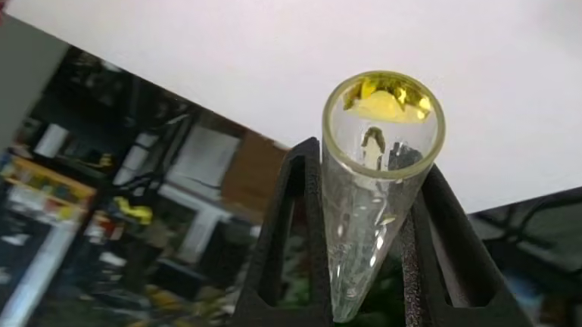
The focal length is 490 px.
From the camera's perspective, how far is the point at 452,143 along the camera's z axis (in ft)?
1.20

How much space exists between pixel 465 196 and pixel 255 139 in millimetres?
2318

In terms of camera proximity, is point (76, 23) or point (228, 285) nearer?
point (76, 23)

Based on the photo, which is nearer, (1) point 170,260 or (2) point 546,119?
(2) point 546,119

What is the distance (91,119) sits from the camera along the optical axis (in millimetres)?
1654

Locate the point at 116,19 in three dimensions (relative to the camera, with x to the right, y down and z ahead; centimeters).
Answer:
(-14.3, -11.9, 41.4)

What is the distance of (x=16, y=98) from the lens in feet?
2.75

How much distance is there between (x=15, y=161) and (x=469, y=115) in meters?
2.23

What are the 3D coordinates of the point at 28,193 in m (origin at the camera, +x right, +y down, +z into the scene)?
(-1.154, 0.133, 2.205)

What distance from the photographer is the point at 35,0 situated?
0.45 m

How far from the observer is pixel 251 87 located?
42.6 cm

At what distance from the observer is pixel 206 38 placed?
382mm

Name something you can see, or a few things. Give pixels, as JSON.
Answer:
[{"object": "clear test tube", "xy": [368, 223]}]

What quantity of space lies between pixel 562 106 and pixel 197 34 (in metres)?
0.26

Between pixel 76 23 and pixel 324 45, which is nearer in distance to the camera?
pixel 324 45

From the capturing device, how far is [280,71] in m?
0.38

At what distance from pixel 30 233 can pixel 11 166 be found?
5.898 ft

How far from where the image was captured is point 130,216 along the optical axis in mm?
2063
